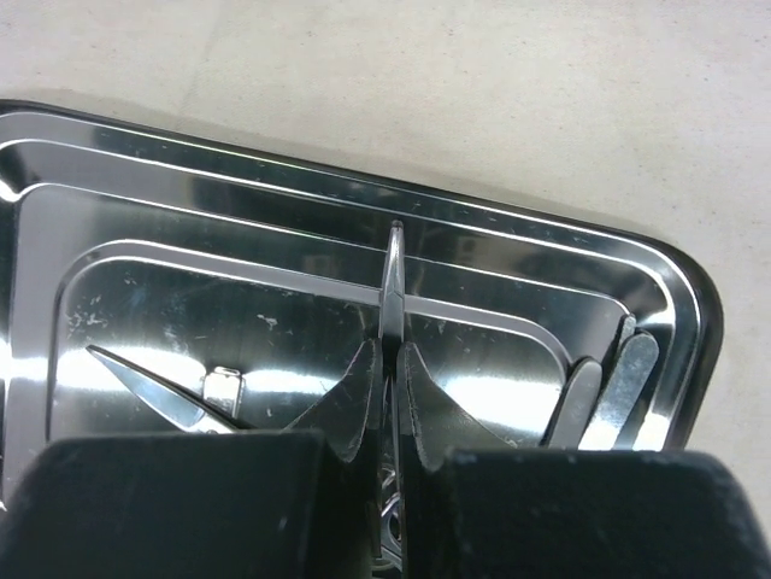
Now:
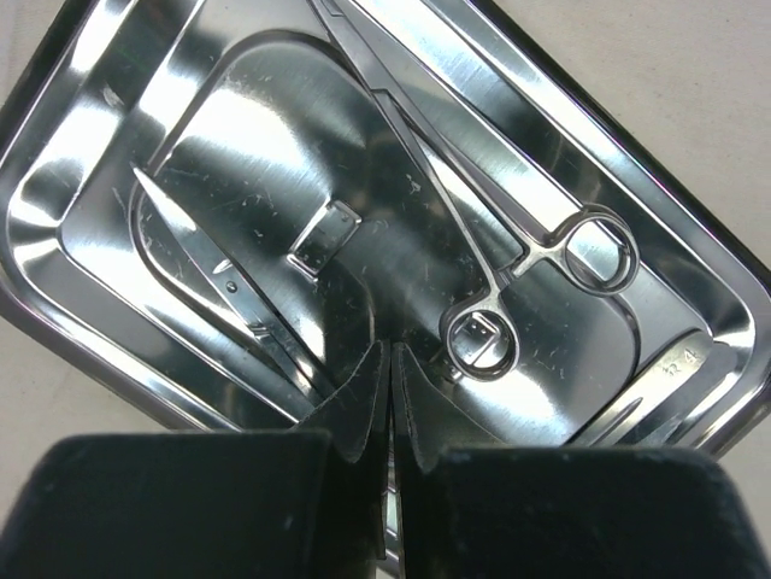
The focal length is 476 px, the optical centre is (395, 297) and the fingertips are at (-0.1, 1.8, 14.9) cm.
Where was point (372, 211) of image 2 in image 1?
[248, 362]
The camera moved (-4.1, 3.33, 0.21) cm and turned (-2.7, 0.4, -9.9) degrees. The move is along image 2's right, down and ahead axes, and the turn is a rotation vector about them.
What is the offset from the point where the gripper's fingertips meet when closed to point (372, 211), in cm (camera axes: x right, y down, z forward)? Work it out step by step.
Match in image 1: (248, 362)
Lens distortion: small
With the camera's turn undone = (248, 362) rotated by (2.7, -0.4, 9.9) degrees = (238, 313)
Parallax in x = 238 - 372 = -134 px
Pixels from centre = 238 - 395 = -157 px
Depth = (focal length × move right - pixels from centre × move ahead) / parallax = (476 × (-4.1) - (-157) × 0.21) / (-134) = (-1951.6 - (-32.97)) / (-134) = -1918.63 / (-134) = 14.3 cm
Right of the camera = (x - centre x) × depth / focal length = (372 - 395) × 14.3 / 476 = -0.7 cm
Down from the camera = (y - centre y) × depth / focal length = (211 - 297) × 14.3 / 476 = -2.6 cm
Offset = (right, down, depth) - fingertips = (-0.7, -2.6, 14.3) - (-0.1, 1.8, 14.9) = (-0.6, -4.4, -0.6) cm
Would the fingertips close on that exact spot? no
